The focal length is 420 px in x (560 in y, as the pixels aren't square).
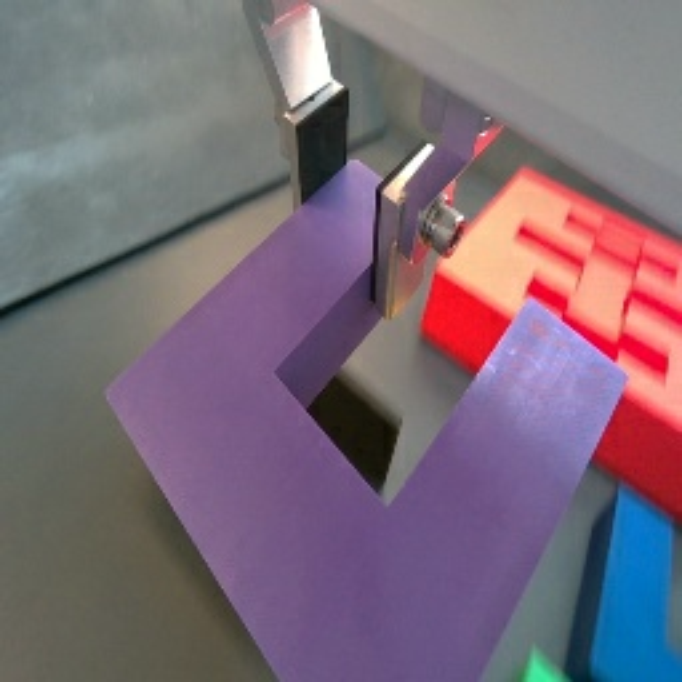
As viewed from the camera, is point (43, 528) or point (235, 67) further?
point (235, 67)

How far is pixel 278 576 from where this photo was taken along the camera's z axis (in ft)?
0.312

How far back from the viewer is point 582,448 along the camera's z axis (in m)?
0.106

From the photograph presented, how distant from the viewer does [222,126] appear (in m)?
0.446

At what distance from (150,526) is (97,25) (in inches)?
13.60

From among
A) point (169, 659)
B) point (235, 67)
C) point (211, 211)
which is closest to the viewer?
point (169, 659)

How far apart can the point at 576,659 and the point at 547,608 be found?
0.030 m

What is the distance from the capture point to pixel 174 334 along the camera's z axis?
0.414 ft

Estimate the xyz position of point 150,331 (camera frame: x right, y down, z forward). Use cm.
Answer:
(-14.1, -0.5, 31.9)

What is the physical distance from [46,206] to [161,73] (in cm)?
15.5

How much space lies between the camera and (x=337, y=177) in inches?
6.03

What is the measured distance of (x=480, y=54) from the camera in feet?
0.230

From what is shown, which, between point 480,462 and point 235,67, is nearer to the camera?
point 480,462

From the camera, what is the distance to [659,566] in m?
0.228

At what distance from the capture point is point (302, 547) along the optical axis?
9.7 centimetres

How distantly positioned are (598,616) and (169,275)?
0.349m

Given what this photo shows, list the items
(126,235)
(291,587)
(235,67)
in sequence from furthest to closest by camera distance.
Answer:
1. (235,67)
2. (126,235)
3. (291,587)

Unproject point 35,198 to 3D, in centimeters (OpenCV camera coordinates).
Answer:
(-23.4, -8.4, 32.4)

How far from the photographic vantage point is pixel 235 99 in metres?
0.462

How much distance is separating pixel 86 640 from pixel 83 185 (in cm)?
27.2

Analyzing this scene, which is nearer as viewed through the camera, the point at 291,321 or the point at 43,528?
the point at 291,321

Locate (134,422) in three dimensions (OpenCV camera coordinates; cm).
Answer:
(-5.5, 1.7, 11.4)
